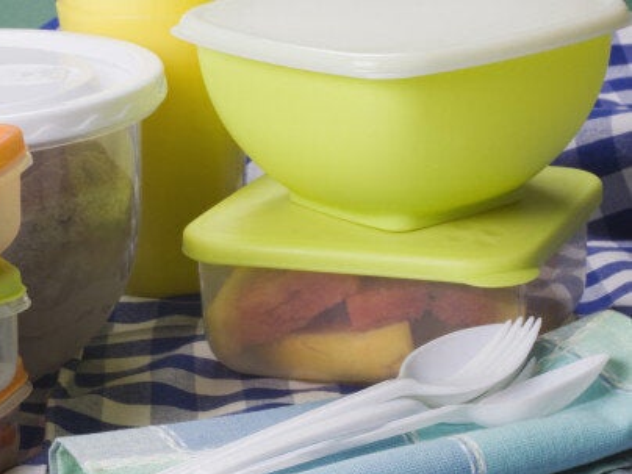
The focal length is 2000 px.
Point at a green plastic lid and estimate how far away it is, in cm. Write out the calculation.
Position in the image: (399, 252)
Opposite edges: (183, 243), (584, 224)
Size in pixels = √((584 - 183)² + (243 - 224)²) = 401 px
Real size ≈ 16.4 cm
Depth = focal length · real size / size in pixels = 2000 · 16.4 / 401 = 81.8 cm
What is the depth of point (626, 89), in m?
1.061
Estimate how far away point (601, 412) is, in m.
0.729
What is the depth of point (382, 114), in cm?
76.9
